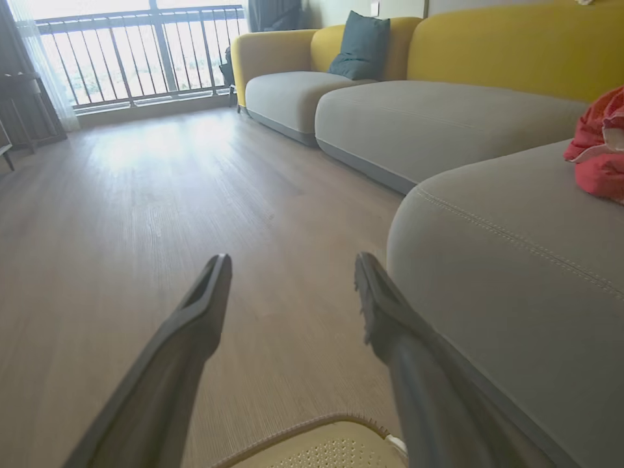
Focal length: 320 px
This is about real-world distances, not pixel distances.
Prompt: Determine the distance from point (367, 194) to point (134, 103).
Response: 2.71m

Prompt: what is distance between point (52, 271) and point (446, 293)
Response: 1.15m

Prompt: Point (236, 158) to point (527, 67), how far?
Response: 1.38m

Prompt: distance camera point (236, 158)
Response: 1.77m

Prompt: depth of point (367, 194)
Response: 1.32m

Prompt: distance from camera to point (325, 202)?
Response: 1.28m

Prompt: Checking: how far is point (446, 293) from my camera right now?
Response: 0.54m

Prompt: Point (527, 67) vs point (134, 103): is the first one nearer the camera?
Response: yes

